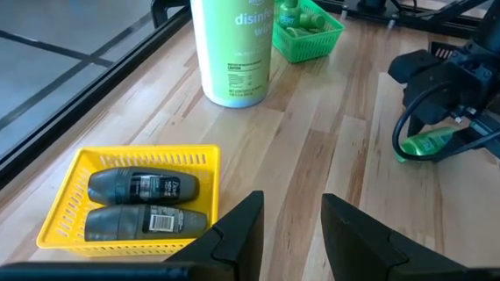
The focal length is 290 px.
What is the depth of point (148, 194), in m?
0.302
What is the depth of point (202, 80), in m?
0.435
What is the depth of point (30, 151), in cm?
35.9
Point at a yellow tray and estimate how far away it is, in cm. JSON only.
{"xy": [192, 159], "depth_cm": 32.3}
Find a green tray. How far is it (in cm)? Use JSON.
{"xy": [302, 48], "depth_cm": 50.5}
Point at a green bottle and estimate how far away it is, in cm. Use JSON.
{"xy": [426, 143], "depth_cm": 37.1}
